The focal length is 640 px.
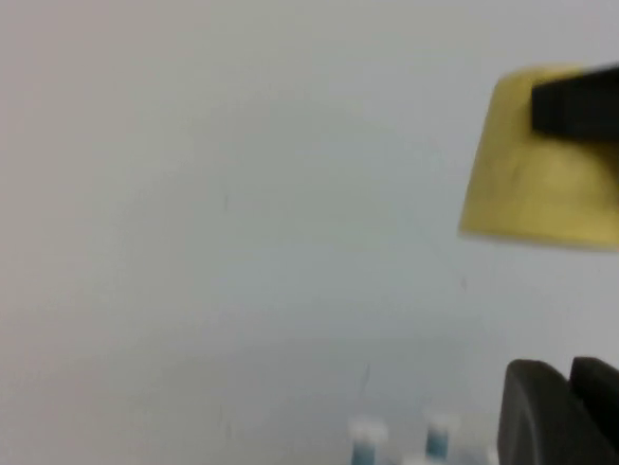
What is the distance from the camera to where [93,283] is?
20.17 inches

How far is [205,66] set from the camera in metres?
0.520

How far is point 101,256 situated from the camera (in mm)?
511

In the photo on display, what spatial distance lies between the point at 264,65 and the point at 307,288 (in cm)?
19.9

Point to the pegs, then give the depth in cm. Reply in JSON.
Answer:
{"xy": [365, 451], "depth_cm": 46.0}

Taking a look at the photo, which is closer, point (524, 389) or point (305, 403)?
point (524, 389)

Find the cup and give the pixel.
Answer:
(545, 176)

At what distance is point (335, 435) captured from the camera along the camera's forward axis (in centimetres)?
62.8

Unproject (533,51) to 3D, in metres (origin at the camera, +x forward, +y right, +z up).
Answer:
(0.616, 0.213, 0.172)

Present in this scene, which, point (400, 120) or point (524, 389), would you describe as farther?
point (400, 120)

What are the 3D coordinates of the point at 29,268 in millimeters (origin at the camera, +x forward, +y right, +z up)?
(492, -212, -27)

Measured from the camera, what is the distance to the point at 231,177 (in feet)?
1.769

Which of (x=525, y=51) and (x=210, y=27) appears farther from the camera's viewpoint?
(x=525, y=51)

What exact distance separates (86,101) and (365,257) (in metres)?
0.275

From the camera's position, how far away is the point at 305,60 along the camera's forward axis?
54.7 cm

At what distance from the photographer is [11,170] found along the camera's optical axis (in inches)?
18.71

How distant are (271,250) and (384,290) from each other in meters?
0.122

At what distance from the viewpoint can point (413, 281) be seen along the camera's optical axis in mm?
621

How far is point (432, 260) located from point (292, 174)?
0.168m
